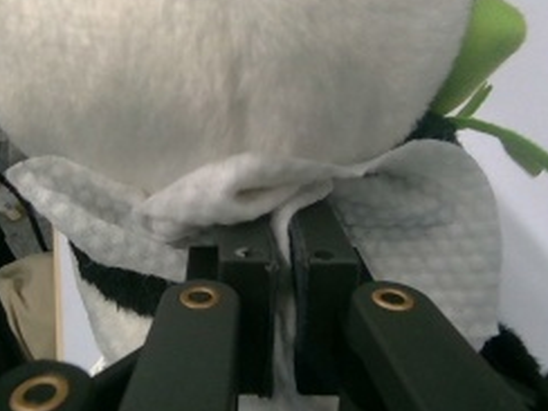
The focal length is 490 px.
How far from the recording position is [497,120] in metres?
0.293

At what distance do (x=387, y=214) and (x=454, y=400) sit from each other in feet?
0.178

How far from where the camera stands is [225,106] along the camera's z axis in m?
0.103

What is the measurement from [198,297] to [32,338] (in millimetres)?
350

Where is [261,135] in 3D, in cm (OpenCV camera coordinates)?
(-0.2, -1.3, 8.8)

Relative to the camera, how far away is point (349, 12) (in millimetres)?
101

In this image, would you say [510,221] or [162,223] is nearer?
[162,223]

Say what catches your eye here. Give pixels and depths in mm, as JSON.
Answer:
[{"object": "white textured cloth", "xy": [416, 221], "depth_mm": 105}]

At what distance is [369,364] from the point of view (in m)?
0.066

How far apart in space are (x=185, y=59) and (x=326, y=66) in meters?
0.030

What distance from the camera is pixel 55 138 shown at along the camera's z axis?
8.9 centimetres

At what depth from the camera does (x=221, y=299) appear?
70 mm

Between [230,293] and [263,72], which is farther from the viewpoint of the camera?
[263,72]

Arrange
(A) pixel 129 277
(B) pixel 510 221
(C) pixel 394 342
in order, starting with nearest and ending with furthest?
1. (C) pixel 394 342
2. (A) pixel 129 277
3. (B) pixel 510 221

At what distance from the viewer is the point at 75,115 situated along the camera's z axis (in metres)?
0.085

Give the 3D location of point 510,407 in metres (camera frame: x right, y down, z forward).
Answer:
(0.024, 0.021, 0.054)

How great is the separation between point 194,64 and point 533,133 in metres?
0.243

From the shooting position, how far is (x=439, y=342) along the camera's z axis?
0.063 metres
